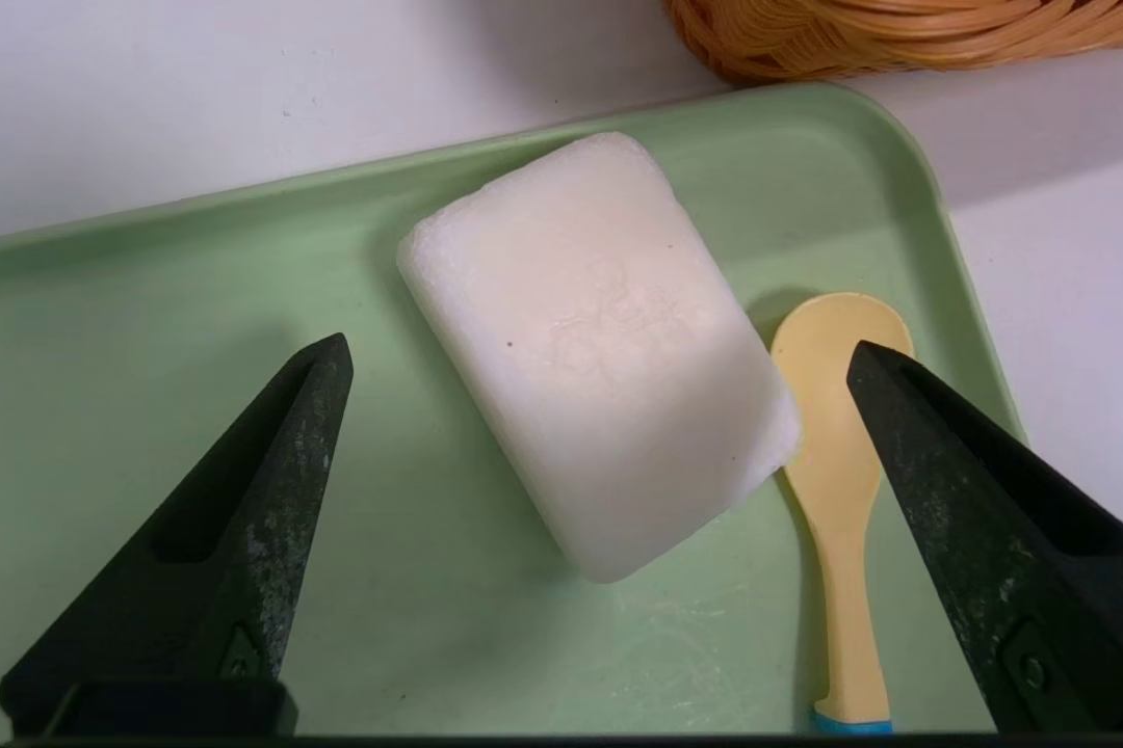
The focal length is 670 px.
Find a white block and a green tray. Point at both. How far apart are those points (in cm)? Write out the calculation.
White block: pixel (568, 284), depth ≈ 13.9 cm
Green tray: pixel (86, 339), depth ≈ 14.4 cm
Difference in the image plane ≈ 10.5 cm
Depth difference = 14.4 − 13.9 = 0.5 cm
Total distance = √(difference in the image plane² + depth difference²) = √(10.5² + 0.5²) = 10.5 cm
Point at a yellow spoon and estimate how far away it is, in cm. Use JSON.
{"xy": [835, 471], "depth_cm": 16.9}
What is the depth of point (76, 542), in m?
0.139
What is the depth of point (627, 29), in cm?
18.3
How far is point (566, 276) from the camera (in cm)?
13.9
